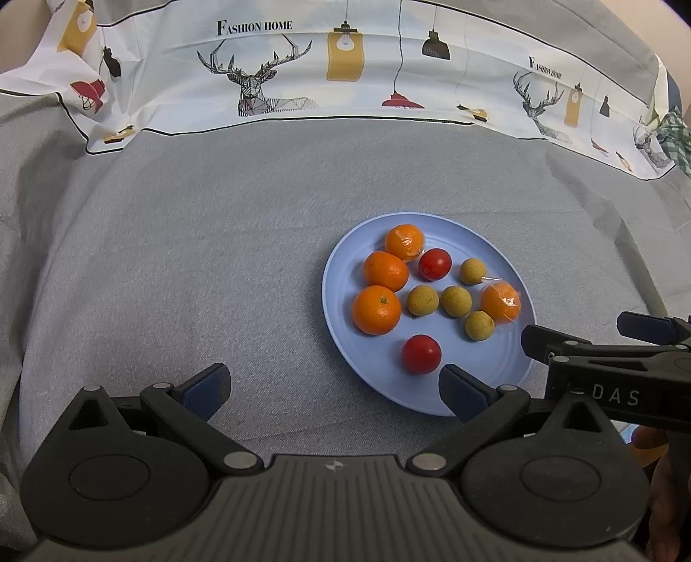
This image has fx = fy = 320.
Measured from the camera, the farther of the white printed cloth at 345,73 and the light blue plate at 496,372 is the white printed cloth.
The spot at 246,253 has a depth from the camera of 29.4 centimetres.
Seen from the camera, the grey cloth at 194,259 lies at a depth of 28.1 centimetres.
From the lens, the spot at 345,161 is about 38.4 centimetres away.
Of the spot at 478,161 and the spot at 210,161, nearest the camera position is the spot at 210,161.
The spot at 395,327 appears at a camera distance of 26.6 centimetres.
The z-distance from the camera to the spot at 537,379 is 25.2 centimetres.
